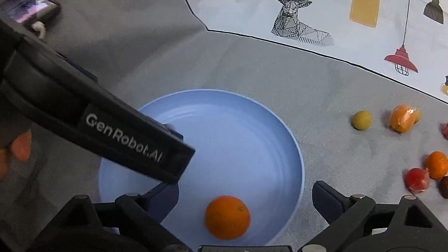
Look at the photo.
Input: How wide is the orange, for grasping purposes?
(A) 16 cm
(B) 33 cm
(C) 4 cm
(D) 8 cm
Output: (C)
